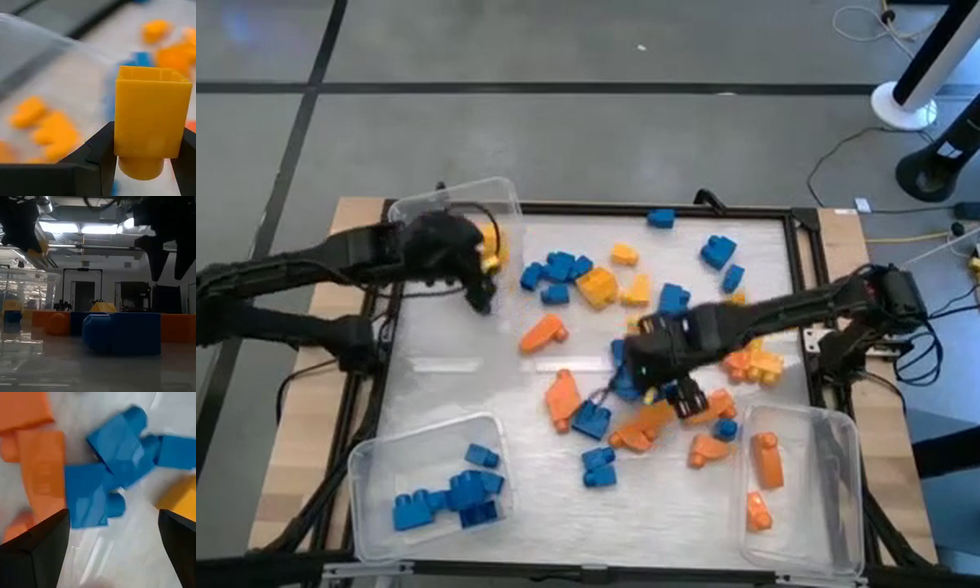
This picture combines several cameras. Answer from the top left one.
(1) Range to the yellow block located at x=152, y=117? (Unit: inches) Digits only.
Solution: 3.0
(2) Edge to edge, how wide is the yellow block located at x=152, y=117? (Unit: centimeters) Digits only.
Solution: 3.1
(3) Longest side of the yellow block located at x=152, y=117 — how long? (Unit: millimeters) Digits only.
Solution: 61
